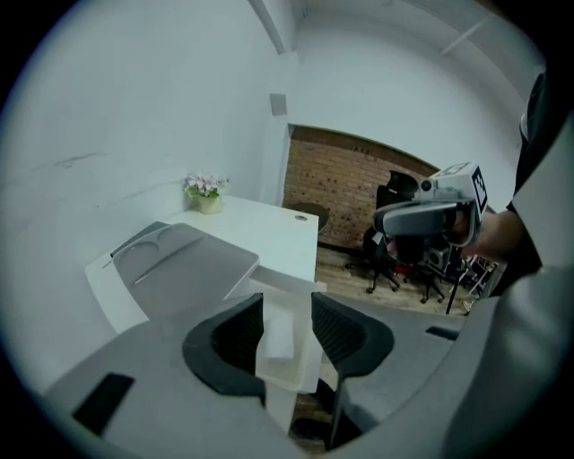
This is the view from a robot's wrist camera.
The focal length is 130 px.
Question: Depth estimate for the surface at (307, 198), please.
Answer: 1.61 m.

Question: Depth estimate for the surface at (241, 177), please.
Answer: 0.98 m.

Question: Depth estimate for the surface at (353, 292), please.
Answer: 1.24 m.

